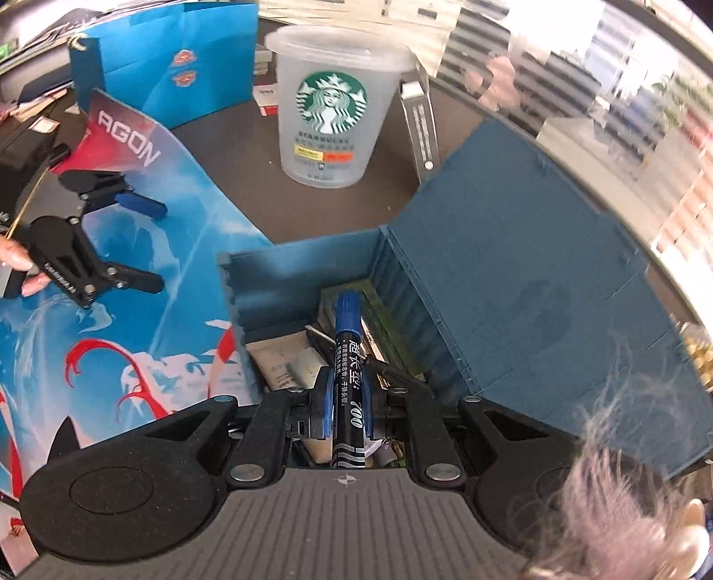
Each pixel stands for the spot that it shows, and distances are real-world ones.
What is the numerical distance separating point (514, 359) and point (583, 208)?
8.1 cm

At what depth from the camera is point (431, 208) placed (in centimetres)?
19.1

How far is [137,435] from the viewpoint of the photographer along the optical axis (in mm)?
61

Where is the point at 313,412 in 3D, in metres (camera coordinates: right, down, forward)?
(-0.009, 0.034, 0.093)

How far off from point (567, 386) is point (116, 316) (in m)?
0.33

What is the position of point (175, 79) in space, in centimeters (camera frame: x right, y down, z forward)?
(-25.5, -32.8, 37.7)

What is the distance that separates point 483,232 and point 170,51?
48.6 cm

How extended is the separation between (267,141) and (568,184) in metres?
0.42

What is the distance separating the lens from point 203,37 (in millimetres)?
357

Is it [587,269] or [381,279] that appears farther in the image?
[381,279]

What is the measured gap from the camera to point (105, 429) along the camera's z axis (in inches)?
7.53

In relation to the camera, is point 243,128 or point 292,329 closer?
point 292,329

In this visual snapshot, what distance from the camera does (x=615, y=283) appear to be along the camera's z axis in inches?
4.32

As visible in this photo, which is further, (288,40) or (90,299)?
(288,40)

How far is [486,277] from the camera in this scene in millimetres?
162

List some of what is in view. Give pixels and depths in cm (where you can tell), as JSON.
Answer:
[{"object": "blue marker", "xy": [346, 370]}, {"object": "open blue container box", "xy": [308, 272], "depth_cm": 22.4}]

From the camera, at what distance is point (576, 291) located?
125 millimetres

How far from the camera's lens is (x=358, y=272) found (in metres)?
0.24
